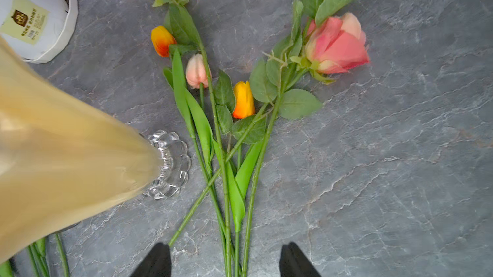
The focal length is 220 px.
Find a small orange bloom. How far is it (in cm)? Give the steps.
Position in the image: (163, 39)
Opposite edges: (152, 30), (168, 49)
Apparent size = √((168 − 152)² + (49 − 30)²) = 25 px
True size ≈ 3.7 cm
Depth = focal length × true size ÷ apparent size = 220 × 3.7 ÷ 25 = 32.6 cm
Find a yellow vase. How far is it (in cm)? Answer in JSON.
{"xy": [20, 162], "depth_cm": 10.0}
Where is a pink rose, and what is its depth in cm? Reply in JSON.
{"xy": [334, 47], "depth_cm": 22.1}
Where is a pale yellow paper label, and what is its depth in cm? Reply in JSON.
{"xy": [24, 24], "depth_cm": 36.6}
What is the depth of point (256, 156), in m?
0.268
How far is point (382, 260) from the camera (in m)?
0.223
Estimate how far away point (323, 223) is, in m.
0.244
